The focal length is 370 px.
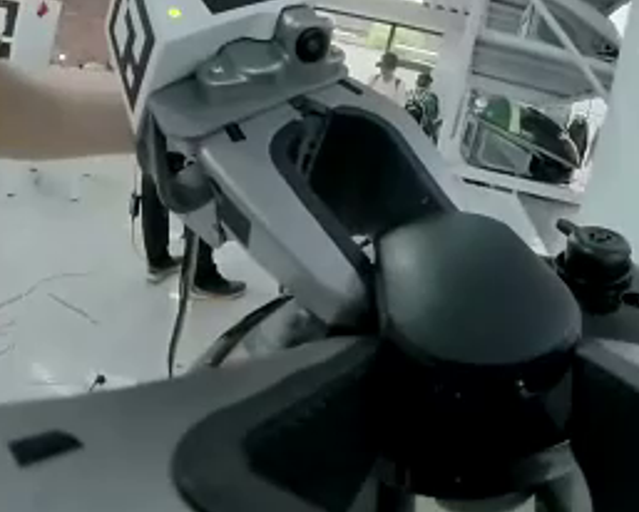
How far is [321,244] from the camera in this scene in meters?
0.142

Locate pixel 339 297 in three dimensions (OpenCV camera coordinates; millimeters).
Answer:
(7, 14, 136)

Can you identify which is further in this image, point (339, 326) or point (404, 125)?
point (404, 125)

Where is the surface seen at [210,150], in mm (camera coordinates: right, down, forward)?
(-44, -39, 153)

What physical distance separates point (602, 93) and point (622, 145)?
0.249 meters

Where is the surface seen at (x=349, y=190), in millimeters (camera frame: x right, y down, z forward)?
(16, -36, 213)

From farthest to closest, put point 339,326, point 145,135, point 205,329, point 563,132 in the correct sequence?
1. point 205,329
2. point 563,132
3. point 145,135
4. point 339,326

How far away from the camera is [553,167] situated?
98.7 cm

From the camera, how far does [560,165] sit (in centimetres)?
97.9

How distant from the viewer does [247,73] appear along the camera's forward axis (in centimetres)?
15.8

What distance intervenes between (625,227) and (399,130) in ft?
2.748

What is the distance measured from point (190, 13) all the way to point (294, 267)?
0.347 ft

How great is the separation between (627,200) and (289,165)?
0.877 m

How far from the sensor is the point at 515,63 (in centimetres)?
113.0

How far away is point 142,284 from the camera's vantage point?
7.073 feet

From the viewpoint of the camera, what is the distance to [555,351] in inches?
3.04

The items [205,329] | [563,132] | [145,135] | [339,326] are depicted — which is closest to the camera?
[339,326]

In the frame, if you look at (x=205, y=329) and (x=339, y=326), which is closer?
(x=339, y=326)

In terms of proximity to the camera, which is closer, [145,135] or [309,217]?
[309,217]

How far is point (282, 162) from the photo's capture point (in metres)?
0.156

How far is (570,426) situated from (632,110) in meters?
0.898

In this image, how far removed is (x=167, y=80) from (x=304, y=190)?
0.074 meters

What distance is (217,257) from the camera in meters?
2.578
